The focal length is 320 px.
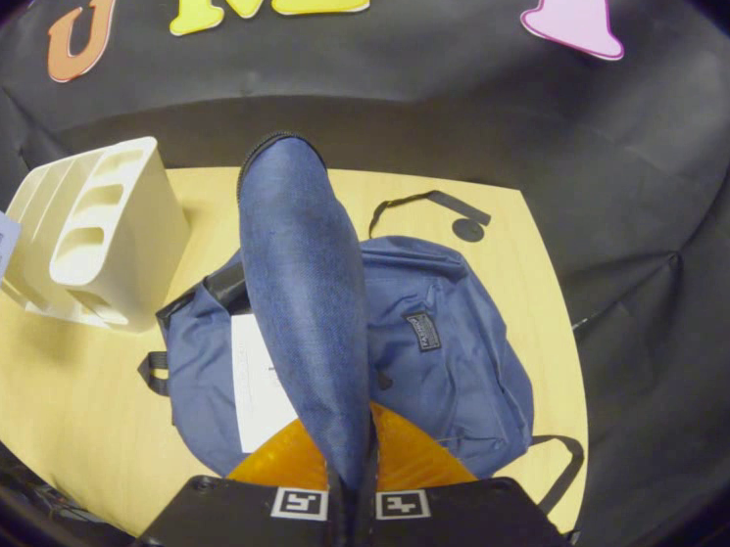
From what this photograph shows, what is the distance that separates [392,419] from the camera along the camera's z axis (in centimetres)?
12.3

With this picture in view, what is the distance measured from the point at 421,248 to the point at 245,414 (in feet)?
1.01

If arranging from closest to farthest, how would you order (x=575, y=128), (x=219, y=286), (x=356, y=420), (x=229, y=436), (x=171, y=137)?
(x=356, y=420), (x=229, y=436), (x=219, y=286), (x=575, y=128), (x=171, y=137)

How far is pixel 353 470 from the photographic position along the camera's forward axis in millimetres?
88

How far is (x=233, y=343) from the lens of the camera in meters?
0.33

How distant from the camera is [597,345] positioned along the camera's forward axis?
2.319 feet

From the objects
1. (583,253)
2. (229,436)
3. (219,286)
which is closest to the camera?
(229,436)

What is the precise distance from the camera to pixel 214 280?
34.7cm

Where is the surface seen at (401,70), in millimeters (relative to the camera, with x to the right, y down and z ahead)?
(57, -339, 386)

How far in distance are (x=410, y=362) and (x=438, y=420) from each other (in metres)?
0.07

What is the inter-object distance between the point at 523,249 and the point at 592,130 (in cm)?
28.4

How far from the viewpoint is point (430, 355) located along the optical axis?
32.3cm

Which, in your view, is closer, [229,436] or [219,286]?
[229,436]

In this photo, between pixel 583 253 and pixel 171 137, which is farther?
pixel 583 253

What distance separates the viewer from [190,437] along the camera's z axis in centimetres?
26.1

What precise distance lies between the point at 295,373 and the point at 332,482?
0.147ft

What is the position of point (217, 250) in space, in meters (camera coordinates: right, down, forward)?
(-0.228, -0.043, 0.464)

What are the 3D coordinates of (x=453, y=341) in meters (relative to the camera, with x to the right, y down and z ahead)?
(0.096, 0.082, 0.334)

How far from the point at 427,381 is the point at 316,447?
0.745ft

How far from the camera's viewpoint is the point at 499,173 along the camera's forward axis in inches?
22.16

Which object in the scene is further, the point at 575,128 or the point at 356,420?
the point at 575,128

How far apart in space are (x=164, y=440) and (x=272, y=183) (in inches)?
14.62

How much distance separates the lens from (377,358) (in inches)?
12.57
